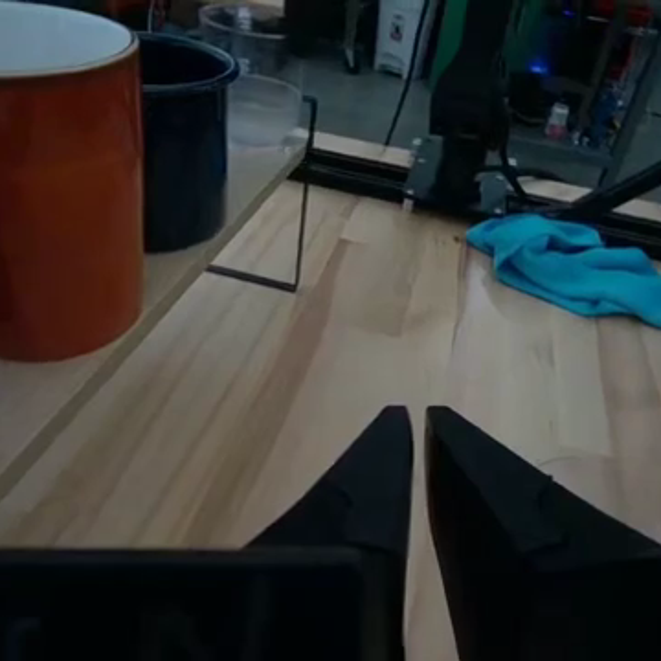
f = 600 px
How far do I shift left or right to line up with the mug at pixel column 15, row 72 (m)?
left by 0.114 m
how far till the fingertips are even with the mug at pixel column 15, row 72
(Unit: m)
0.093 m
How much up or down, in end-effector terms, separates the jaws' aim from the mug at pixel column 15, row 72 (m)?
up by 0.069 m
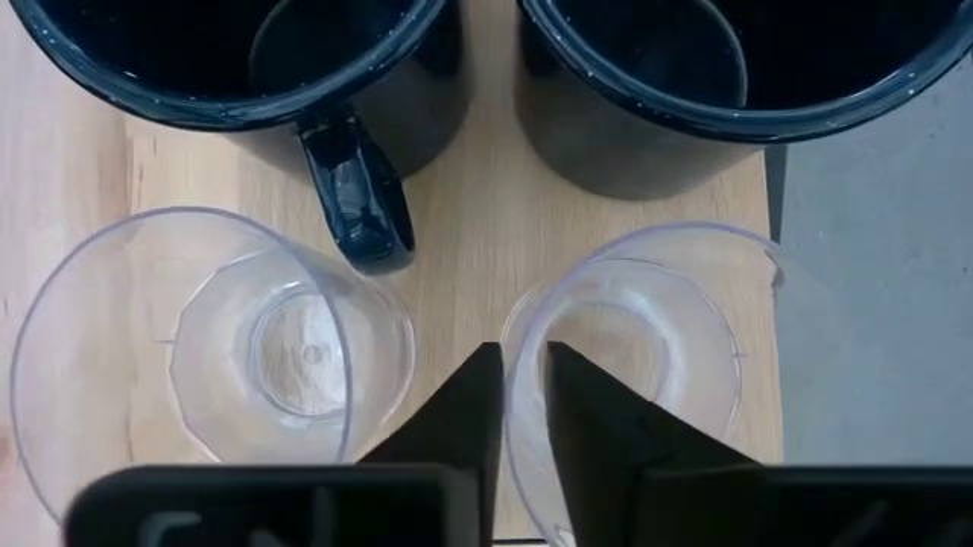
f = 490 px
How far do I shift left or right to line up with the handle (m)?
left by 0.041 m
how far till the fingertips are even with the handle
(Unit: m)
0.022 m
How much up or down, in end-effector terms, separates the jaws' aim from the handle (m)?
up by 0.038 m
